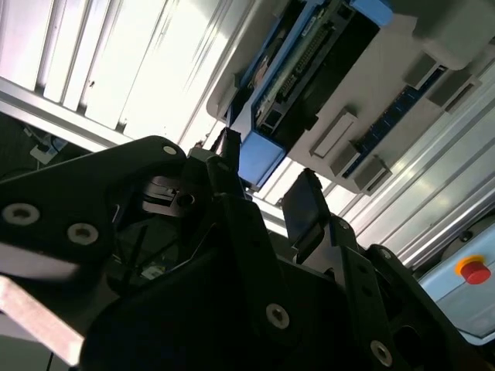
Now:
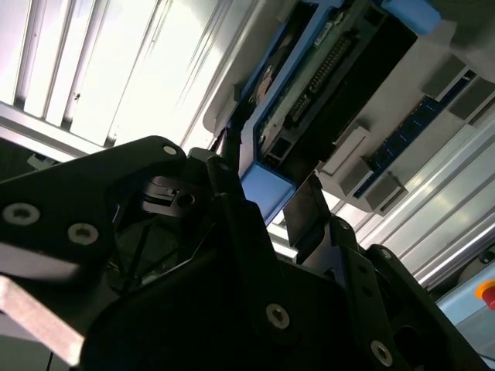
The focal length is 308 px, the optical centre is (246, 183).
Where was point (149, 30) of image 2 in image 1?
[159, 23]
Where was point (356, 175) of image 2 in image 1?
[344, 157]
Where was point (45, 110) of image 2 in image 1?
[62, 96]
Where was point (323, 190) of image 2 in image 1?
[315, 172]
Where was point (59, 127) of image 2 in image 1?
[75, 111]
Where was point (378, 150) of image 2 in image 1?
[365, 134]
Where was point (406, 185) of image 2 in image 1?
[391, 169]
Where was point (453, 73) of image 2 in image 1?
[429, 64]
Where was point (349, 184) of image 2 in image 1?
[338, 165]
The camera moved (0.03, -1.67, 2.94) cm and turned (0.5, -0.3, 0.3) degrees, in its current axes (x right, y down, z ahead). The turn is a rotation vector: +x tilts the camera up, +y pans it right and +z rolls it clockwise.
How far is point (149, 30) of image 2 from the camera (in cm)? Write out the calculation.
Match in image 1: (159, 23)
Lens distortion: small
Corrected for the turn = (159, 23) rotated by (-0.5, 0.3, -0.3) degrees = (160, 27)
Disparity in x = 160 − 149 = 11 px
Pixels from centre = 160 − 246 = -86 px
Depth = (focal length × move right − pixels from centre × move ahead) ÷ disparity = (308 × 0.03 − (-86) × 2.94) ÷ 11 = (9.24 − (-252.84)) ÷ 11 = 262.08 ÷ 11 = 23.8 cm
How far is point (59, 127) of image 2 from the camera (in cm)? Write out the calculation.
Match in image 1: (75, 111)
Lens distortion: small
Corrected for the turn = (75, 111) rotated by (-0.5, 0.3, -0.3) degrees = (77, 115)
Disparity in x = 77 − 59 = 18 px
Pixels from centre = 77 − 246 = -169 px
Depth = (focal length × move right − pixels from centre × move ahead) ÷ disparity = (308 × 0.03 − (-169) × 2.94) ÷ 18 = (9.24 − (-496.86)) ÷ 18 = 506.1 ÷ 18 = 28.1 cm
